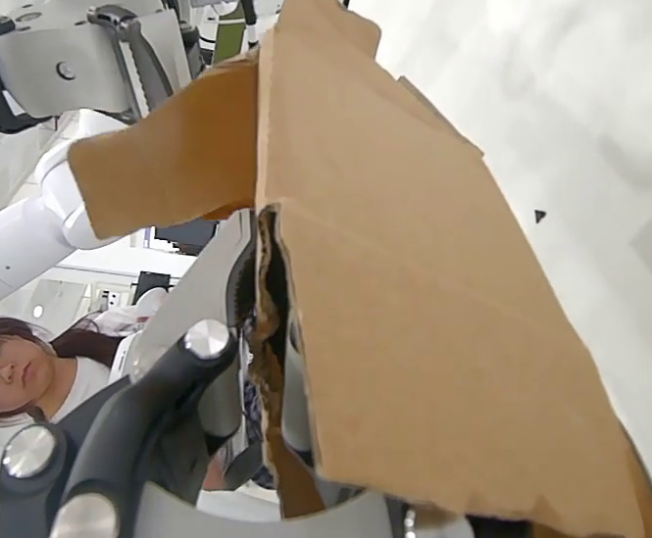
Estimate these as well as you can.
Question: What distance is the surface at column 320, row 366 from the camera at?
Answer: approximately 71 mm

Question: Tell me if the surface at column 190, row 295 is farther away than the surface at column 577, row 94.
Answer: no

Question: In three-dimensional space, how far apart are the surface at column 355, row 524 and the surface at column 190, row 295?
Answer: approximately 54 mm

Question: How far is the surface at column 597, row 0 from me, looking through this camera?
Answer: approximately 212 mm

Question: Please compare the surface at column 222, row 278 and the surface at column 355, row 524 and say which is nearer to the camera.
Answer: the surface at column 355, row 524

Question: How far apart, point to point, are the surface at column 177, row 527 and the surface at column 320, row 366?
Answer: approximately 28 mm

